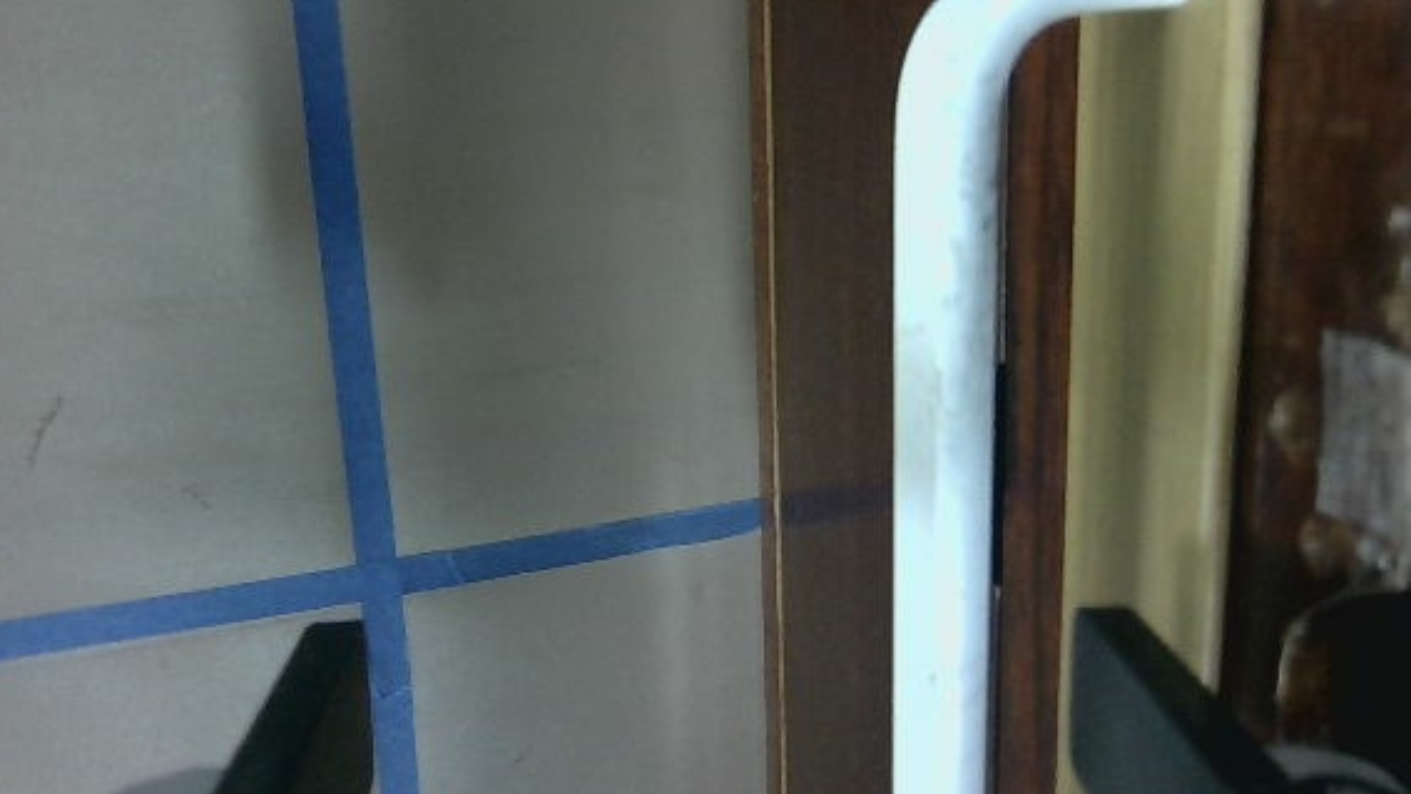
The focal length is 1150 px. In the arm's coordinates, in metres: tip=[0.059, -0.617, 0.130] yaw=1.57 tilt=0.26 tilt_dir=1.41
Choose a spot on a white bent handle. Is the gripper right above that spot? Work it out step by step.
White bent handle: pixel (976, 28)
Where the gripper would land: (537, 378)
Gap right in the picture ≈ 0.025 m
Gap up in the picture ≈ 0.082 m
Picture right, in the arm's axes = (cos(yaw), sin(yaw)) = (cos(1.57), sin(1.57)) = (0.001, 1.000)
Picture up, in the arm's axes = (-sin(yaw), cos(yaw)) = (-1.000, 0.001)
Move = gap right × picture right + gap up × picture up = 0.025 × (0.001, 1.000) + 0.082 × (-1.000, 0.001) = (-0.082, 0.025) m
Target = tip + move = (0.059, -0.617) + (-0.082, 0.025) = (-0.023, -0.592) m
Distance to move = √((-0.082)² + 0.025²) = 0.086 m
Lined up (within 0.02 m)? 0.086 ≥ 0.02, so no
